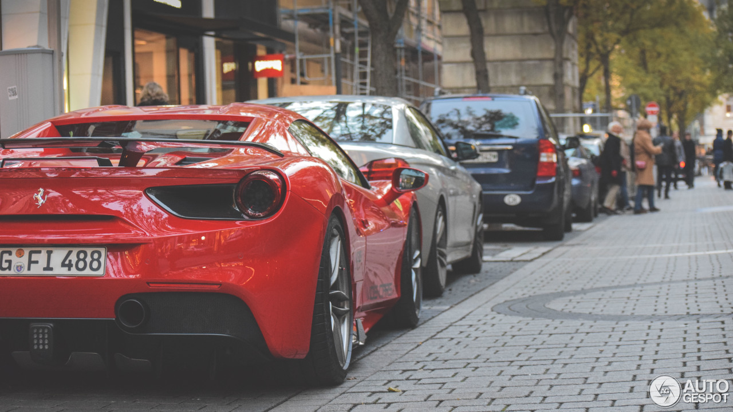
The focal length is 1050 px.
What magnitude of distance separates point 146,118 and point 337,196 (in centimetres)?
108

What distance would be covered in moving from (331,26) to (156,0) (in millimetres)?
18100

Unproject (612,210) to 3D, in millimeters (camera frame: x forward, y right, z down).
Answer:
(21625, 5083, 89)

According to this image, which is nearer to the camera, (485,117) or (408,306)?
(408,306)

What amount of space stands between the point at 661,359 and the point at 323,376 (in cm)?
180

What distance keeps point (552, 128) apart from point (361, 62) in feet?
68.3

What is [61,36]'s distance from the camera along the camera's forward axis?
8828 millimetres

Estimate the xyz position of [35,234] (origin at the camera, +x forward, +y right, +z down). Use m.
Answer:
(4.14, -1.31, 0.11)

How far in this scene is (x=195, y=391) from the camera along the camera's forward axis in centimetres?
475

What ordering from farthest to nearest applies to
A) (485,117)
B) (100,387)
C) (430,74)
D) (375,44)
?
1. (430,74)
2. (375,44)
3. (485,117)
4. (100,387)

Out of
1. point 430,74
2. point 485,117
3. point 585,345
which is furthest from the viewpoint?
point 430,74

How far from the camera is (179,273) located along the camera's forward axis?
407 centimetres

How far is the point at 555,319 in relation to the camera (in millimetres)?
6918

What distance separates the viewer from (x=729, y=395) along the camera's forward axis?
4.41m

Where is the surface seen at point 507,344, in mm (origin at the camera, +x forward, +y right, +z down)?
(5980, 807, 794)

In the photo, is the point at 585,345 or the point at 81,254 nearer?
the point at 81,254

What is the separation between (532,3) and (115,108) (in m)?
31.2

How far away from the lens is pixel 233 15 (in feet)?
69.9

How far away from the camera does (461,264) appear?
1012cm

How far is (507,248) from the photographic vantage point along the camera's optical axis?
13.0 m

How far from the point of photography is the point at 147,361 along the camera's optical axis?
13.9 ft

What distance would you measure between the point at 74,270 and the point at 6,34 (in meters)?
6.71

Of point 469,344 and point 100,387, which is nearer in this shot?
point 100,387
